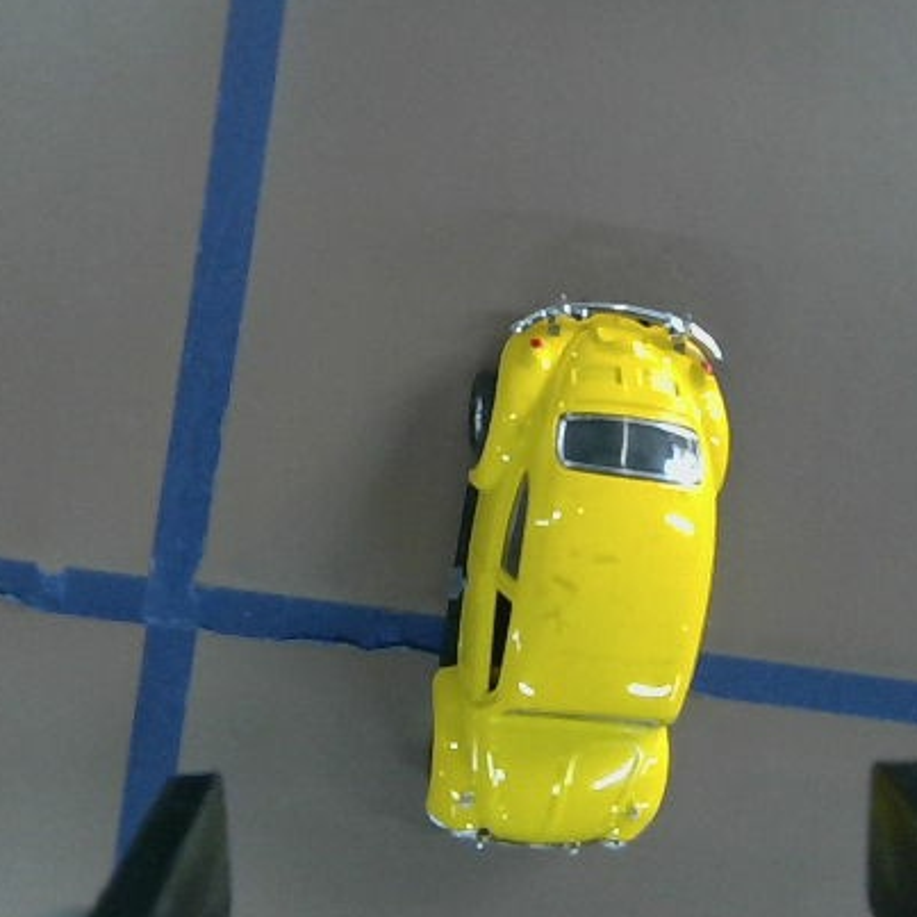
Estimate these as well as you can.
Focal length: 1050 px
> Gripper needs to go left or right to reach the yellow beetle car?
Right
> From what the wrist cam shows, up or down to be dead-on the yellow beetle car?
Up
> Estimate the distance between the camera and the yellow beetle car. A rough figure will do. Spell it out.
Seven inches
